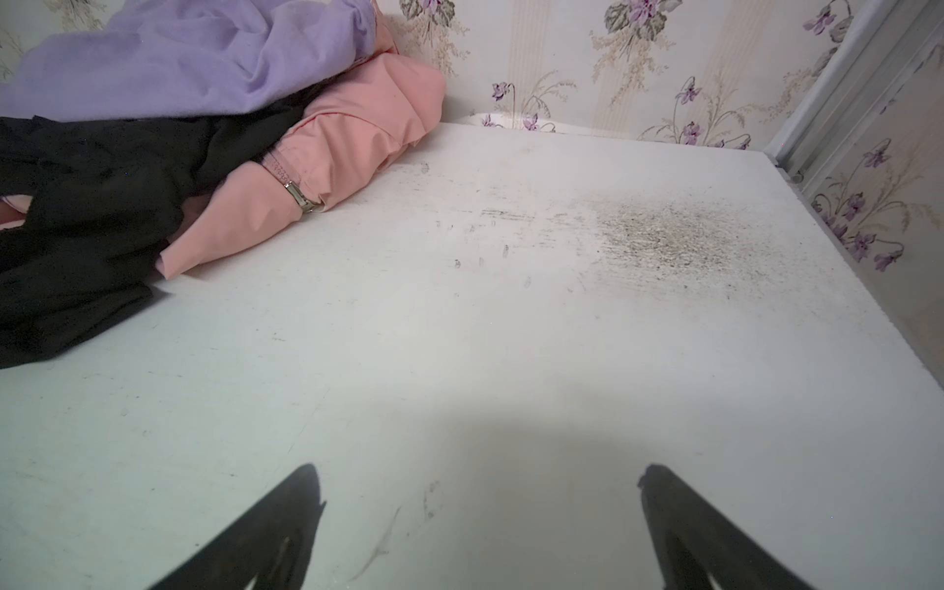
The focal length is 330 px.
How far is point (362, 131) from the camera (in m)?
0.275
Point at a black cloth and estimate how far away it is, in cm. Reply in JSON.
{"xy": [109, 177], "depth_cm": 20.2}
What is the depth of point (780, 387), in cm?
19.1
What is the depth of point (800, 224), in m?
0.284
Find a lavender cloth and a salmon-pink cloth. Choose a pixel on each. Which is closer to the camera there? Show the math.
Lavender cloth: at (178, 58), depth ≈ 23.9 cm
Salmon-pink cloth: at (378, 109), depth ≈ 28.2 cm
Compare the depths: 23.9 < 28.2
Closer to the camera: lavender cloth
